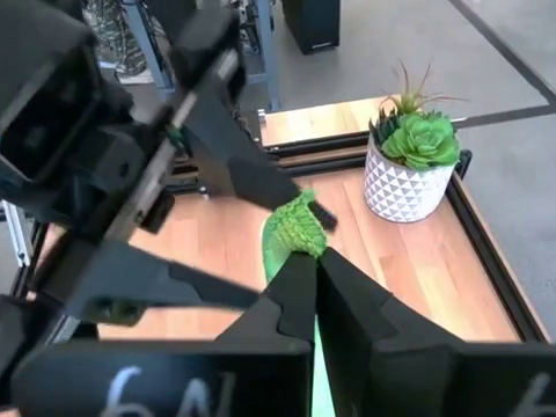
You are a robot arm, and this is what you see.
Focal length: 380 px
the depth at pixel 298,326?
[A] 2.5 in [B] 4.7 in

[A]

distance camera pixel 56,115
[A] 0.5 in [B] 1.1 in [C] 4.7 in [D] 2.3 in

[C]

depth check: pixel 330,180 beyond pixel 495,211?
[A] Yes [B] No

[B]

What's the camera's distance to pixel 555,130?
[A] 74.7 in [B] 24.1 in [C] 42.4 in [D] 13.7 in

[A]

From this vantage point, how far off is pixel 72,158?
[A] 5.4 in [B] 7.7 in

[A]

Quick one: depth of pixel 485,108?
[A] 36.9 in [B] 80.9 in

[B]

